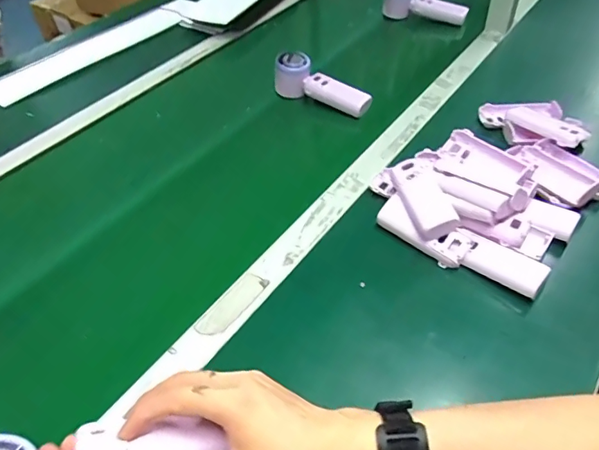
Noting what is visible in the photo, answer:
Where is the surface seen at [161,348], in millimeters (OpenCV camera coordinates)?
(-257, 230, 883)

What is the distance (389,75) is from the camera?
115.1 cm

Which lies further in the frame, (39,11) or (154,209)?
(39,11)

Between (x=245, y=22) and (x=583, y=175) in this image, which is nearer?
(x=583, y=175)

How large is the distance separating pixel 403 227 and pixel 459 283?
83 millimetres

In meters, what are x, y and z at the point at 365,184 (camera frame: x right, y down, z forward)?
(0.084, -0.051, 0.603)

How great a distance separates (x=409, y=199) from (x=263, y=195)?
308 mm

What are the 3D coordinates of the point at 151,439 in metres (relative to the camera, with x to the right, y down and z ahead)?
(-0.104, 0.152, 0.334)

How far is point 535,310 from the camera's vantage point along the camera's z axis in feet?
1.57

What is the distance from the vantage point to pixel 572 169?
22.84 inches

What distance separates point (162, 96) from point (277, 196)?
0.24m

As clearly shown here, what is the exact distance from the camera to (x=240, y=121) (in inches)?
29.51

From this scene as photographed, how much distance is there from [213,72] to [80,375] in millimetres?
579

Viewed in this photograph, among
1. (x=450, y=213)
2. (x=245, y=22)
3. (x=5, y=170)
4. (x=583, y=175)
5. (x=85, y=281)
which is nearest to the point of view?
(x=450, y=213)

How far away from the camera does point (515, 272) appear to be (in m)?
0.48

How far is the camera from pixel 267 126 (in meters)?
0.75

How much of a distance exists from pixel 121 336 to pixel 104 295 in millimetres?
84

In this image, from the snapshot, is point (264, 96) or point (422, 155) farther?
point (264, 96)

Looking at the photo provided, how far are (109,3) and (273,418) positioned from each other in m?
1.32

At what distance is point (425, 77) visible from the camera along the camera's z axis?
3.610 feet

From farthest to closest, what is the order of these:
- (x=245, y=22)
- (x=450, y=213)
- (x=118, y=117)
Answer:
(x=245, y=22) > (x=118, y=117) > (x=450, y=213)

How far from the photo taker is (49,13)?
140.3 centimetres

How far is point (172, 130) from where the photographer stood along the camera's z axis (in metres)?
0.76
